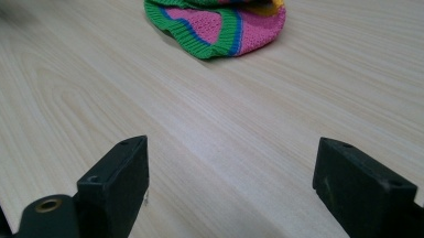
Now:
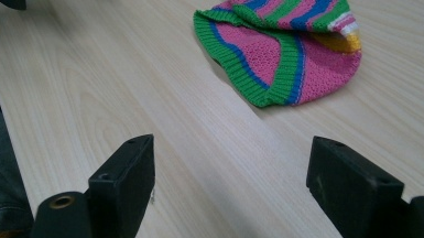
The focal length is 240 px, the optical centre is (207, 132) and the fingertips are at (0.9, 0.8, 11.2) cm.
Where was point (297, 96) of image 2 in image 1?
[238, 47]
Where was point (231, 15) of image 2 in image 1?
[178, 0]
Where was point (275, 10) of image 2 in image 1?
out of view
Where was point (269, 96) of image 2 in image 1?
[213, 47]
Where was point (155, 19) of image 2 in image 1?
[109, 10]
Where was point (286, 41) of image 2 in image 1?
[226, 12]
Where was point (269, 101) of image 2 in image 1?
[214, 52]
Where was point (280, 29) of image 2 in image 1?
[220, 4]
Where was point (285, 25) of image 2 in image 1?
[225, 0]
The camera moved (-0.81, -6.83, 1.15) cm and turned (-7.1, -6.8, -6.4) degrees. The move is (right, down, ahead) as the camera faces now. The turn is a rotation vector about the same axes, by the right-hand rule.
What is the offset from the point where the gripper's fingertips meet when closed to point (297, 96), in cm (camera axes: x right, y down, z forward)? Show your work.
In image 1: (238, 47)
Lens distortion: small
Without the rotation = (238, 47) rotated by (7.1, 6.8, 6.4) degrees = (282, 15)
Parallax in y = 15 - 96 = -81 px
Pixels from centre = 15 - 132 = -117 px
Depth = (focal length * move down - pixels from centre * move ahead) / parallax = (240 * (-6.83) - (-117) * 1.15) / (-81) = (-1639.2 - (-134.55)) / (-81) = -1504.65 / (-81) = 18.6 cm
Right of the camera = (x - centre x) * depth / focal length = (297 - 207) * 18.6 / 240 = 7.0 cm
Down from the camera = (y - centre y) * depth / focal length = (96 - 132) * 18.6 / 240 = -2.8 cm
Offset = (right, down, depth) - fingertips = (7.0, -2.8, 18.6) - (0.9, 0.8, 11.2) = (6.1, -3.6, 7.4) cm
If I closed now, would that point be between the fingertips? no
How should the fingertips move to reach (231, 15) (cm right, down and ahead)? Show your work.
In image 1: (178, 0)
Lens distortion: small
Without the rotation = (178, 0) rotated by (7.1, 6.8, 6.4) degrees = (223, -42)
Parallax in y = -42 - 15 = -57 px
Pixels from centre = -42 - 132 = -174 px
Depth = (focal length * move down - pixels from centre * move ahead) / parallax = (240 * (-6.83) - (-174) * 1.15) / (-57) = (-1639.2 - (-200.1)) / (-57) = -1439.1 / (-57) = 25.2 cm
Right of the camera = (x - centre x) * depth / focal length = (231 - 207) * 25.2 / 240 = 2.5 cm
Down from the camera = (y - centre y) * depth / focal length = (15 - 132) * 25.2 / 240 = -12.3 cm
Offset = (right, down, depth) - fingertips = (2.5, -12.3, 25.2) - (0.9, 0.8, 11.2) = (1.6, -13.1, 14.0) cm
If I closed now, would that point be between the fingertips? no
